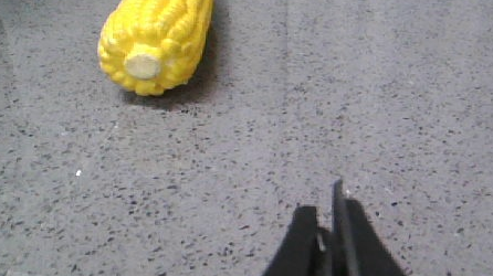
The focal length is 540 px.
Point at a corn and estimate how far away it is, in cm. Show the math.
Position in the image: (151, 40)
Edges: (122, 1), (204, 42)
Size in the image = sqrt((204 - 122)**2 + (42 - 1)**2) = 92 px
True size ~ 4.9 cm
Depth = focal length * true size / size in the image = 540 * 4.9 / 92 = 28.8 cm
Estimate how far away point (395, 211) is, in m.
0.226
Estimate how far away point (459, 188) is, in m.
0.241
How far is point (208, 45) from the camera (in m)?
0.352
